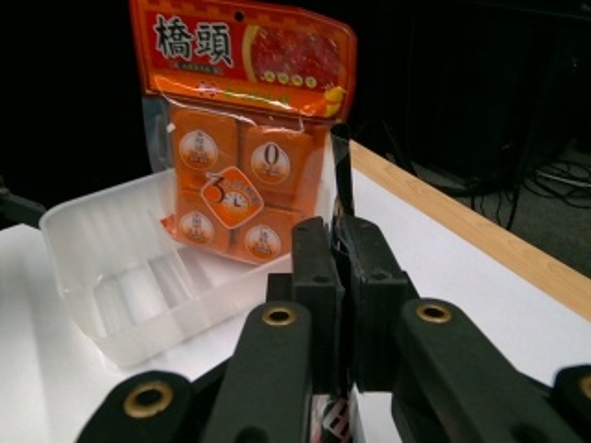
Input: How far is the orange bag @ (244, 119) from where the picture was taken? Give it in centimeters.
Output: 34.5
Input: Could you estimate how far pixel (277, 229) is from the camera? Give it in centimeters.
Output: 38.0
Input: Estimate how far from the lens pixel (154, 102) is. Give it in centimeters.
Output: 35.8
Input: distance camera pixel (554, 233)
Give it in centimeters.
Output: 148.2
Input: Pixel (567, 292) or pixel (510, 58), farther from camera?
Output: pixel (510, 58)
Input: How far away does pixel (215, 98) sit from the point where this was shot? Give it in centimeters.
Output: 34.4
